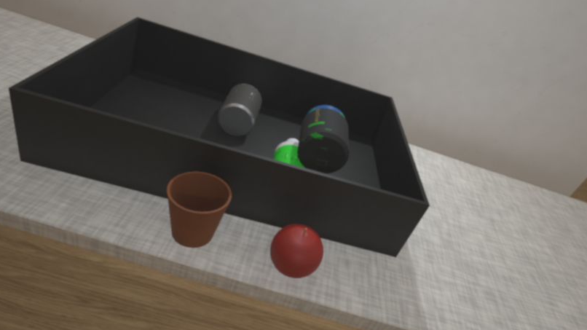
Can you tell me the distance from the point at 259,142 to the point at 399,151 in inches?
11.21

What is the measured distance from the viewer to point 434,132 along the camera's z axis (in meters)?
1.071

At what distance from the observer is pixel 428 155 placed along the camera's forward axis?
969 mm

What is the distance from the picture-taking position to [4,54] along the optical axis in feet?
2.584

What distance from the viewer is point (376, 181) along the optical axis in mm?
792

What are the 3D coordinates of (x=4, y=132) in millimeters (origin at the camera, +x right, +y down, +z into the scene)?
(-454, -52, 607)

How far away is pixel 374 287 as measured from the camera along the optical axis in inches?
21.95

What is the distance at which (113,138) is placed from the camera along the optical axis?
53.2 cm

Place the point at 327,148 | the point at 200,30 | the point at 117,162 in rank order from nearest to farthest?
the point at 117,162 → the point at 327,148 → the point at 200,30

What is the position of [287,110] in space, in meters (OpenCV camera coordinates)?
(-0.014, -0.134, 0.921)

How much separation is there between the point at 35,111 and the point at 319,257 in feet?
1.412

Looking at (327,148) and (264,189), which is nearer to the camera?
(264,189)

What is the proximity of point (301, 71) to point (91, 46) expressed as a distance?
0.419 meters

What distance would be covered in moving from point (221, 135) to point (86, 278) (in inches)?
31.38

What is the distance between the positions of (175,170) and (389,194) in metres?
0.319

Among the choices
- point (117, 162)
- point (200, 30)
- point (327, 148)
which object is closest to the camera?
point (117, 162)

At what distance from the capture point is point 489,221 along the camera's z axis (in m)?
0.794

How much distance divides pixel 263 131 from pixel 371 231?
1.147ft

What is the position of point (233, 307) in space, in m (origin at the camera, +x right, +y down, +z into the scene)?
(-0.201, 0.481, 1.263)

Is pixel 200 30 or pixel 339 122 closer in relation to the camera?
pixel 339 122

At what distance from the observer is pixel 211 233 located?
52.1cm

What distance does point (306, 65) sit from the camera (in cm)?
101.9
